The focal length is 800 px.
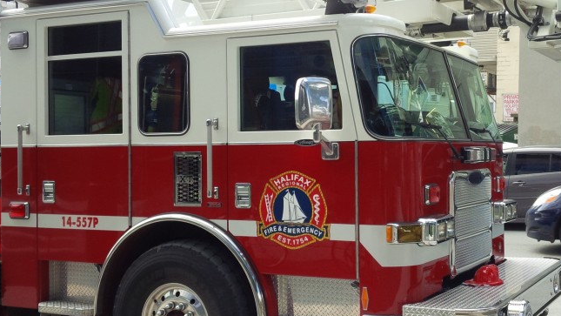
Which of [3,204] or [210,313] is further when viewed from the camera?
[3,204]

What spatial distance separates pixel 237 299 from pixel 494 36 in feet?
86.5

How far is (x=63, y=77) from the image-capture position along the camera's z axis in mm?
5928

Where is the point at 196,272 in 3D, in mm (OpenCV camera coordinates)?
(-539, 736, 5194)

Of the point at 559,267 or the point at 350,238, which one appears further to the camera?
the point at 559,267

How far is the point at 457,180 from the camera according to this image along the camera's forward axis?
208 inches

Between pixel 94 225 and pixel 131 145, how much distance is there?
24.7 inches

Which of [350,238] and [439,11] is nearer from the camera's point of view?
[350,238]

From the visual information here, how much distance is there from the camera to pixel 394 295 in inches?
184

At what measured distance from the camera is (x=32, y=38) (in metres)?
6.01

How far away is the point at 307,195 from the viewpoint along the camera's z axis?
497 cm

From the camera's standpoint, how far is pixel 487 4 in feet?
23.2

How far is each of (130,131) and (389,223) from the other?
1.99m

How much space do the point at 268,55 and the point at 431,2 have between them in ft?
6.39

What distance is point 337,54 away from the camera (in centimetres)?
487

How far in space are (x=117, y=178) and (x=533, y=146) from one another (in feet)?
36.8

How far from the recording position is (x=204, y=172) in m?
5.31

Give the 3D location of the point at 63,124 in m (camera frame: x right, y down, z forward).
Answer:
(-1.57, -0.24, 5.92)

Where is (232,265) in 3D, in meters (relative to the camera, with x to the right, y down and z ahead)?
(-0.31, 0.70, 5.24)

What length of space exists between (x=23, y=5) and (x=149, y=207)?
217 centimetres

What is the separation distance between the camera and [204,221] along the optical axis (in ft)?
17.2
